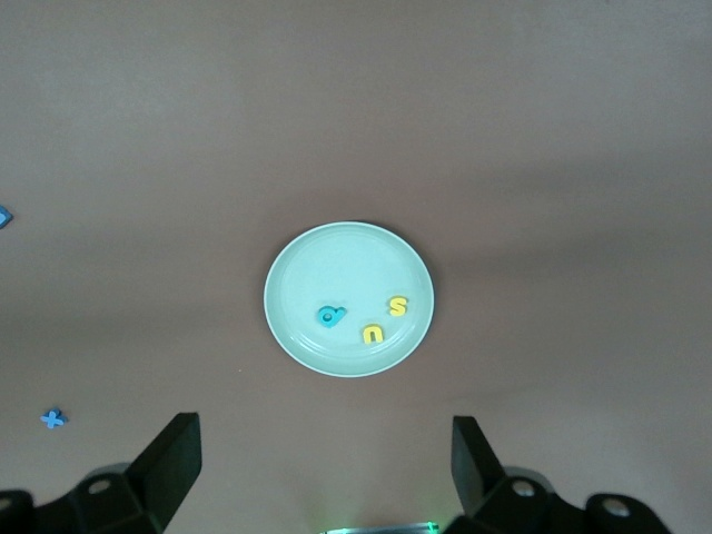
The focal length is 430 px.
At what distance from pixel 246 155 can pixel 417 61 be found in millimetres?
205

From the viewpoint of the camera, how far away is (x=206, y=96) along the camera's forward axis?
44.9cm

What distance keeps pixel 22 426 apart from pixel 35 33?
19.95 inches

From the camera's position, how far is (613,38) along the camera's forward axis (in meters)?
0.430

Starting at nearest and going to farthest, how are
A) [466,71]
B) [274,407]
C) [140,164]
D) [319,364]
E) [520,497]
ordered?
[520,497], [466,71], [140,164], [319,364], [274,407]

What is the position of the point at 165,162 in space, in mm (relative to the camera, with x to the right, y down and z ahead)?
(-213, -117, 473)

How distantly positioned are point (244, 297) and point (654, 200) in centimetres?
49.2

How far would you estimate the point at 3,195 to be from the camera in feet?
1.593

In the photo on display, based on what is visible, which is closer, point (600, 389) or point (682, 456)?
point (600, 389)

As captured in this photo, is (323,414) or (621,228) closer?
(621,228)

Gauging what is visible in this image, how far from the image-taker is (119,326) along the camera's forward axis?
542 mm

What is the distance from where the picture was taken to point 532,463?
617mm

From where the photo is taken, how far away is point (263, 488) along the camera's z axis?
63.4 centimetres

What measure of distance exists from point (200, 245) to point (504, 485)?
0.463 m

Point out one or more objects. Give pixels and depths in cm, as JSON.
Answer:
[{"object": "green plate", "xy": [346, 273], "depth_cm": 51.2}]

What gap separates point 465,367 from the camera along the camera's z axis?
56.1cm

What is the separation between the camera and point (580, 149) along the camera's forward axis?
1.531 feet

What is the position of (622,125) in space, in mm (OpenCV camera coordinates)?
(283, -154, 457)
